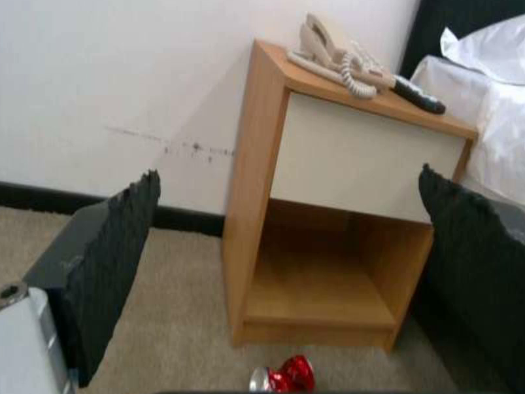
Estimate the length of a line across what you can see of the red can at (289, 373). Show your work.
Actual span ≈ 12.0 cm
Edges: (252, 374), (313, 373)
Span in pixels = √((313 − 252)² + (374 − 373)²) = 61 px
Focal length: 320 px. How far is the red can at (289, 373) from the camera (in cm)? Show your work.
Depth = focal length × actual span / span in pixels = 320 × 12.0 / 61 = 63.0 cm
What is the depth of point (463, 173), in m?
0.62
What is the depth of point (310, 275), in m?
0.81
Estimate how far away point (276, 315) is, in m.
0.68
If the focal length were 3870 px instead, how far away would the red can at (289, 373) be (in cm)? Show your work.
Depth = focal length × actual span / span in pixels = 3870 × 12.0 / 61 = 761.3 cm
